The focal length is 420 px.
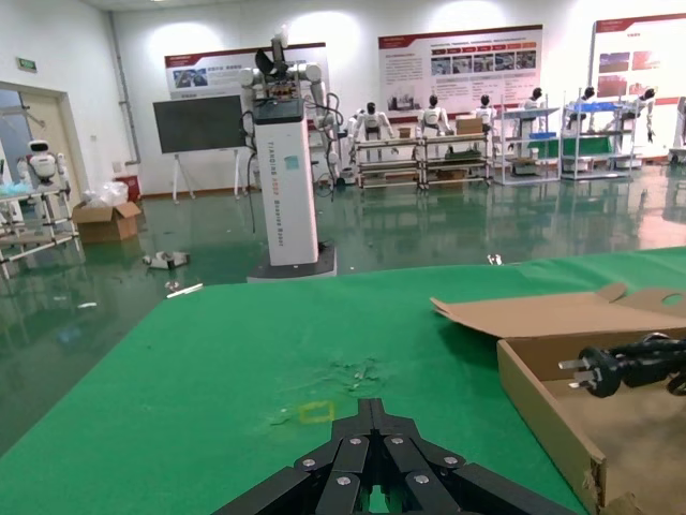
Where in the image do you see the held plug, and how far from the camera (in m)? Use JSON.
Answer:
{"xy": [600, 370], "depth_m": 0.332}

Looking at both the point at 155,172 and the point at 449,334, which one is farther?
the point at 155,172

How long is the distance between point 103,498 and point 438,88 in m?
6.831

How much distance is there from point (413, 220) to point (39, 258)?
3.795 metres

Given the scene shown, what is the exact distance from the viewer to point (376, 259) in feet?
11.049

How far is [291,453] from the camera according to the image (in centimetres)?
40.7

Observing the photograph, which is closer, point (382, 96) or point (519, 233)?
point (519, 233)

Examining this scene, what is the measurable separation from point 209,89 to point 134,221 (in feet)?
8.323

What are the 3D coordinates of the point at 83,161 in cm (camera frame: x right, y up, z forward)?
(-366.7, 134.0, 594.5)

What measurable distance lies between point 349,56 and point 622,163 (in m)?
4.195

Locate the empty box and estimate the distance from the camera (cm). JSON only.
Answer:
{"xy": [541, 413], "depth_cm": 36.9}

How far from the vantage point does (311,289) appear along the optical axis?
798mm

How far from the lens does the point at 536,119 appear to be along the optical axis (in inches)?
232.59

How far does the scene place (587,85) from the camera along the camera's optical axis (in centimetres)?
622.5

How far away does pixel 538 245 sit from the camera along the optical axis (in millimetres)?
3401

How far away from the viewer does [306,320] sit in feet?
2.238

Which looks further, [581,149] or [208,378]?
[581,149]

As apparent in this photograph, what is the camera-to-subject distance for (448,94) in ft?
20.989

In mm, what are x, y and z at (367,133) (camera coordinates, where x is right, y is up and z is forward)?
(381, 1715, 5927)
